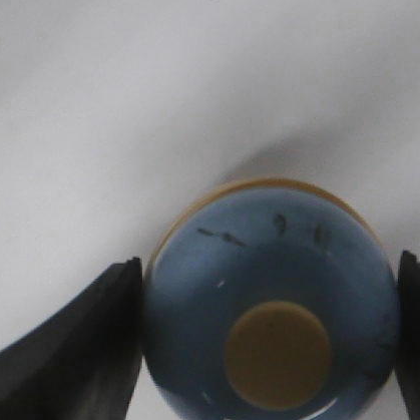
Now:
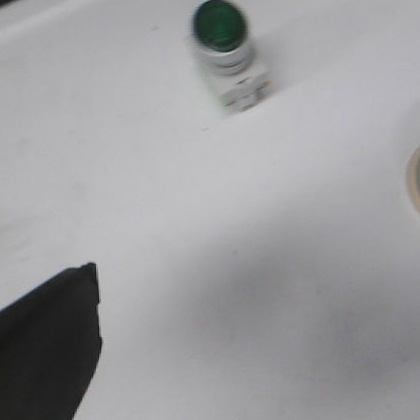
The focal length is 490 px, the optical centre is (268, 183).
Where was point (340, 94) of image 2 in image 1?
[69, 129]
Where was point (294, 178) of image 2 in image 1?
[21, 286]
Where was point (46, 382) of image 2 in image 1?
on the gripper
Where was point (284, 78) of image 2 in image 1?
out of view
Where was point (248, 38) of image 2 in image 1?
out of view
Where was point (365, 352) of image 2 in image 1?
out of view
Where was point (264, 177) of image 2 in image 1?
out of view
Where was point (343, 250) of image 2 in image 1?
hidden
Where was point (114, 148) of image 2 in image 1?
out of view
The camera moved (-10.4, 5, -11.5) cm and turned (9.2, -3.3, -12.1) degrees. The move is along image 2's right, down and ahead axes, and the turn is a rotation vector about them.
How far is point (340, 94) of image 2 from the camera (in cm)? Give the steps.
In image 1: (69, 129)
Lens distortion: small
Without the rotation = (69, 129) rotated by (-9.2, 3.3, 12.1) degrees = (110, 171)
Shift in x = 110 - 340 = -230 px
Pixels from centre = 110 - 268 = -158 px
Depth = (focal length × move right - pixels from centre × move ahead) / shift = (490 × (-10.4) - (-158) × (-11.5)) / (-230) = (-5096 - 1817) / (-230) = -6913 / (-230) = 30.1 cm
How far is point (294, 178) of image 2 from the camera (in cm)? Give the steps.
In image 1: (21, 286)
Lens distortion: small
Without the rotation = (21, 286) rotated by (-9.2, 3.3, 12.1) degrees = (22, 314)
Shift in x = 22 - 294 = -272 px
Pixels from centre = 22 - 268 = -246 px
Depth = (focal length × move right - pixels from centre × move ahead) / shift = (490 × (-10.4) - (-246) × (-11.5)) / (-272) = (-5096 - 2829) / (-272) = -7925 / (-272) = 29.1 cm
